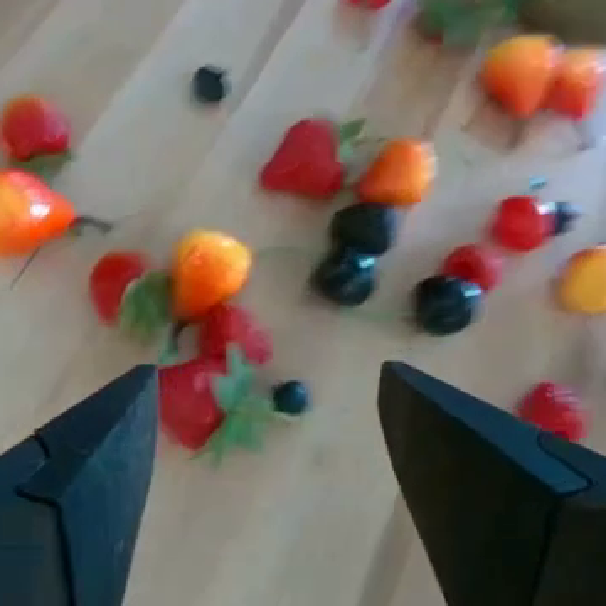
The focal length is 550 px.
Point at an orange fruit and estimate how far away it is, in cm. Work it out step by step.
Location: (209, 266)
Edge pixels: (200, 318), (219, 232)
Size in pixels = √((219 − 200)² + (318 − 232)²) = 88 px
Actual size ≈ 3.2 cm
Depth = focal length × actual size ÷ size in pixels = 550 × 3.2 ÷ 88 = 20.0 cm
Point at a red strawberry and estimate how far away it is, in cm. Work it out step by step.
Location: (197, 404)
Edge pixels: (191, 361), (191, 450)
Size in pixels = 450 − 361 = 89 px
Actual size ≈ 2.9 cm
Depth = focal length × actual size ÷ size in pixels = 550 × 2.9 ÷ 89 = 17.9 cm
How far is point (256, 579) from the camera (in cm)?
19.0
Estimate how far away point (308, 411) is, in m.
0.21
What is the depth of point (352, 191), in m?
0.24
